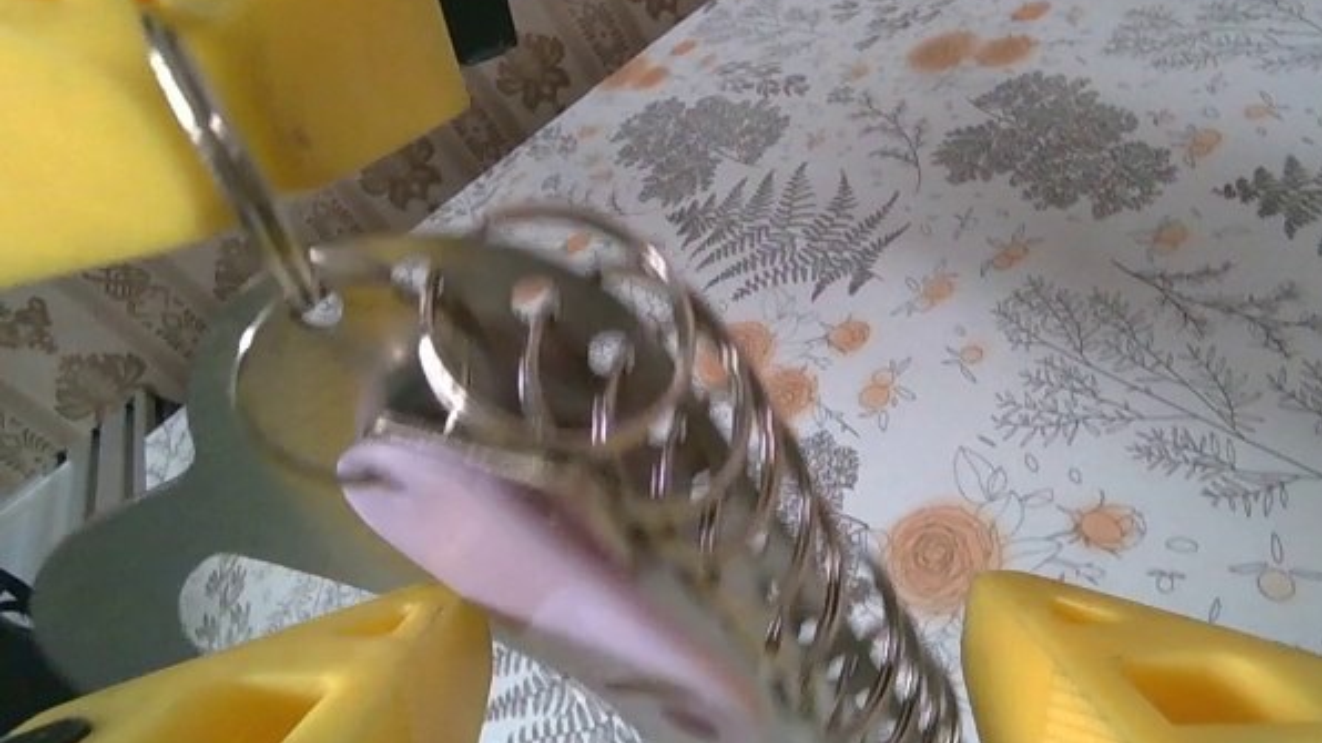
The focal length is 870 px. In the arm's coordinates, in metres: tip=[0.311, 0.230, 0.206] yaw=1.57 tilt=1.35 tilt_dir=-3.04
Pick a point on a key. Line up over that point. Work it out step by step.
Key: at (544, 564)
Going straight down, the gripper lands at: (727, 615)
Gap right in the image: about -0.009 m
Gap up in the image: about -0.004 m
Image right, in the arm's axes = (cos(yaw), sin(yaw)) = (cos(1.57), sin(1.57)) = (0.001, 1.000)
Image up, in the arm's axes = (-sin(yaw), cos(yaw)) = (-1.000, 0.001)
Move = gap right * image right + gap up * image up = -0.009 * (0.001, 1.000) + (-0.004) * (-1.000, 0.001) = (0.004, -0.009) m
Goal = tip + move = (0.311, 0.230) + (0.004, -0.009) = (0.315, 0.221) m
Length of the move = sqrt(0.004^2 + (-0.009)^2) = 0.010 m
Lined up already (within 0.02 m)? 0.010 < 0.02, so yes
